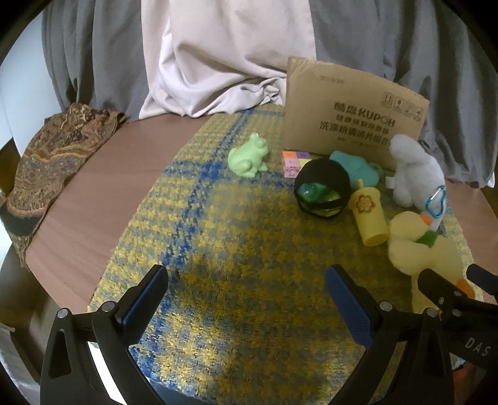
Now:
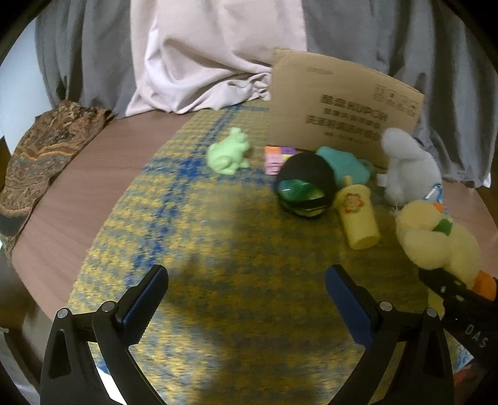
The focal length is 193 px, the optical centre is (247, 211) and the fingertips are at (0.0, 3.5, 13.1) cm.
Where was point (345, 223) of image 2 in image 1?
[358, 222]
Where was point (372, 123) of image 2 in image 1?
[380, 129]
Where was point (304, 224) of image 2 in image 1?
[321, 223]
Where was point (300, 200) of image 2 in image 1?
[318, 202]
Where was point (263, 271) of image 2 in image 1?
[286, 266]
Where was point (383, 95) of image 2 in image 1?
[390, 102]
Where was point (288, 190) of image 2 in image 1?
[307, 192]
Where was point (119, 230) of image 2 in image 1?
[144, 230]
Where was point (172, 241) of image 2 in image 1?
[200, 240]
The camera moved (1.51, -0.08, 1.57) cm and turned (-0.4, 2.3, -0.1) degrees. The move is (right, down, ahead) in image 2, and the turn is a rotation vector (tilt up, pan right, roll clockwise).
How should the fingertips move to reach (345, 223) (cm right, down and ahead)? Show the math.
Match in image 1: (358, 222)
Lens distortion: too large to triangulate
Depth ≈ 16.7 cm
Right of the camera ≈ 9.4 cm
Down from the camera ≈ 1.2 cm
From the fingertips = (right, down, depth) - fingertips = (9.4, 1.2, 16.7) - (0.0, 3.5, 13.1) = (9.4, -2.3, 3.6) cm
Between the fingers? no
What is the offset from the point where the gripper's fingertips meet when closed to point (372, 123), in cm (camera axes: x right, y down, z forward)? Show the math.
Match in image 1: (380, 129)
Lens distortion: too large to triangulate
Depth ≈ 21.0 cm
Right of the camera ≈ 17.8 cm
Down from the camera ≈ -12.4 cm
From the fingertips = (right, down, depth) - fingertips = (17.8, -12.4, 21.0) - (0.0, 3.5, 13.1) = (17.8, -15.9, 7.9) cm
Between the fingers? no
